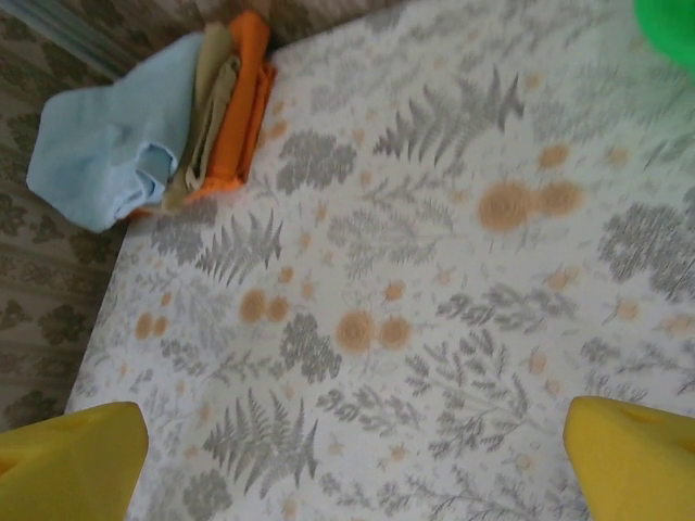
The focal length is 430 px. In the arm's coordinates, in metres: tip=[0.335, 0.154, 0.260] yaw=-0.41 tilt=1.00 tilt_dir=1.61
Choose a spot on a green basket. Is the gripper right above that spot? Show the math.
Green basket: pixel (667, 21)
Going straight down, the gripper lands at: (559, 435)
Offset right in the picture ≈ 0.114 m
Offset up in the picture ≈ 0.208 m
Picture right, in the arm's axes = (cos(yaw), sin(yaw)) = (cos(-0.41), sin(-0.41)) = (0.917, -0.399)
Picture up, in the arm's axes = (-sin(yaw), cos(yaw)) = (0.399, 0.917)
Move = offset right × picture right + offset up × picture up = 0.114 × (0.917, -0.399) + 0.208 × (0.399, 0.917) = (0.188, 0.145) m
Target = tip + move = (0.335, 0.154) + (0.188, 0.145) = (0.523, 0.299) m
Distance to move = √(0.188² + 0.145²) = 0.237 m
Lined up (within 0.02 m)? 0.237 ≥ 0.02, so no
